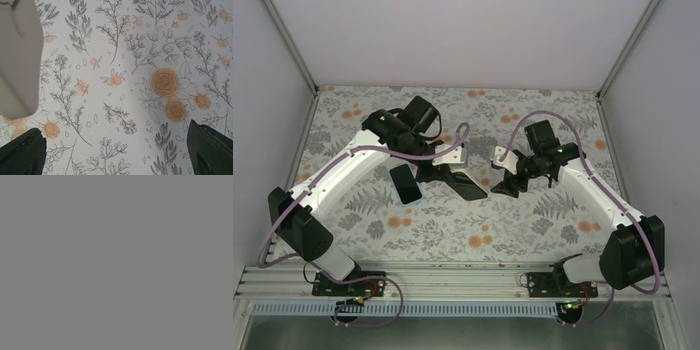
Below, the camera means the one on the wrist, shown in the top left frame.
Relative to my fingers, the flower-printed cloth @ (194, 45) is on my right.
The remaining forward travel before the fingers are even with the flower-printed cloth @ (194, 45) is 19.8 centimeters.
